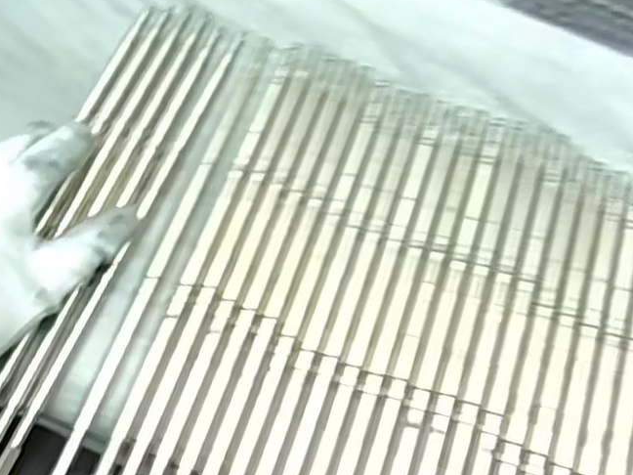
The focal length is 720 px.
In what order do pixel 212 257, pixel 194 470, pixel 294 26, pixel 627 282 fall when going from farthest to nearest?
pixel 294 26 > pixel 627 282 > pixel 212 257 > pixel 194 470

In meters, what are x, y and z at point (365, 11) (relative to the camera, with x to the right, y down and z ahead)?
(0.024, -0.126, 0.428)

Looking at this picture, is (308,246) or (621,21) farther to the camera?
(621,21)

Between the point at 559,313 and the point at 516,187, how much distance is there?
0.07 m

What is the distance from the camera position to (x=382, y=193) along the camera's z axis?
14.23 inches

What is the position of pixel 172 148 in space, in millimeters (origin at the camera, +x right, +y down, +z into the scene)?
(-71, -44, 351)

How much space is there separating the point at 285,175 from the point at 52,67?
138 mm

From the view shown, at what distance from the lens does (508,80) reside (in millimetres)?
421

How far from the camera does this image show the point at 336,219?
349 millimetres

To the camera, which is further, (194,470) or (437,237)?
(437,237)

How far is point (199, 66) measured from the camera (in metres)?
0.38

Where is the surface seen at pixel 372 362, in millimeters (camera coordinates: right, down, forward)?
(22, 53, 320)

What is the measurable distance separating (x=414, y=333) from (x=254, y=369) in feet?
0.24

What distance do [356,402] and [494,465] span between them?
5.9 cm

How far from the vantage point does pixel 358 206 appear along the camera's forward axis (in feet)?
1.17

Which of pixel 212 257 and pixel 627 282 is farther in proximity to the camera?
pixel 627 282

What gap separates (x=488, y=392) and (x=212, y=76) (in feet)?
0.66

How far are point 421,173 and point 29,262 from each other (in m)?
0.19

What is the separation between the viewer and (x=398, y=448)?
0.997 feet

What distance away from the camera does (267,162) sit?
357 mm

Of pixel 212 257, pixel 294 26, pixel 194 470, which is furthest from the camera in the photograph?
pixel 294 26

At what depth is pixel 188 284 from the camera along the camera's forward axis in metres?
0.32

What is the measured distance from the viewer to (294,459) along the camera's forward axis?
0.29m
